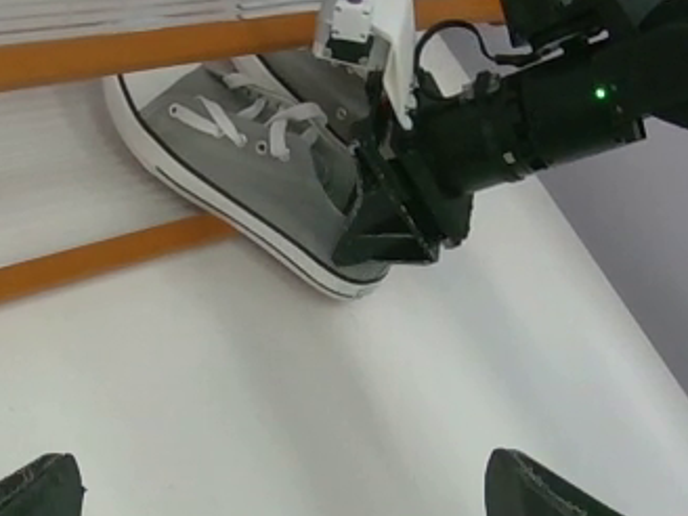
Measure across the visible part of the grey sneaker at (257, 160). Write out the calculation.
Real size ≈ 9.9 cm
Opposite edges: (221, 214), (297, 103)
Size in the image = sqrt((297 - 221)^2 + (214 - 103)^2) = 135 px
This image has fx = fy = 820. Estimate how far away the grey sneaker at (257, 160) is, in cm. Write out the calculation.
Distance from the camera = focal length * real size / size in the image = 820 * 9.9 / 135 = 60.1 cm
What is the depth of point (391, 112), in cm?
47.4
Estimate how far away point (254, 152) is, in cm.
56.7
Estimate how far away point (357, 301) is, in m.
0.63
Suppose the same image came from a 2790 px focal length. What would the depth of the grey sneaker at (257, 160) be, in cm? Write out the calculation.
Distance from the camera = focal length * real size / size in the image = 2790 * 9.9 / 135 = 204.6 cm
